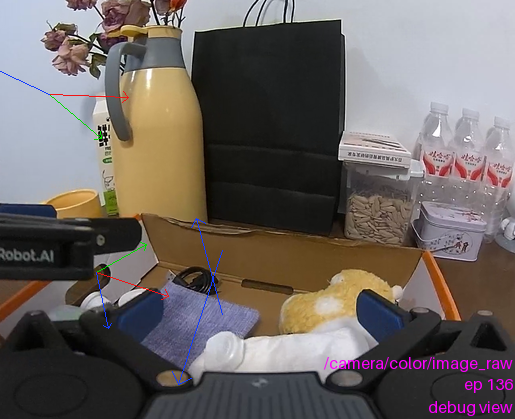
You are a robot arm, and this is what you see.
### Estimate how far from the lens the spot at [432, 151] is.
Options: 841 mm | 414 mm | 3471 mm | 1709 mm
414 mm

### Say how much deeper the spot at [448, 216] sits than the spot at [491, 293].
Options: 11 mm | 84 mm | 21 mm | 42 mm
84 mm

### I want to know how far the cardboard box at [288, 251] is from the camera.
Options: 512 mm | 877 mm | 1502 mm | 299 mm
299 mm

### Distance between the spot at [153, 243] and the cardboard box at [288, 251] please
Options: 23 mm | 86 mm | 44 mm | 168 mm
168 mm

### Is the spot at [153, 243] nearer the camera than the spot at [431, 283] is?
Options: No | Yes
No

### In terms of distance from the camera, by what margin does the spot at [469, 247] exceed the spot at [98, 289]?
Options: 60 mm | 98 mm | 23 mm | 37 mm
98 mm

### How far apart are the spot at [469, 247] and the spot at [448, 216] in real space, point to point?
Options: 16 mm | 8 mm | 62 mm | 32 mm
62 mm

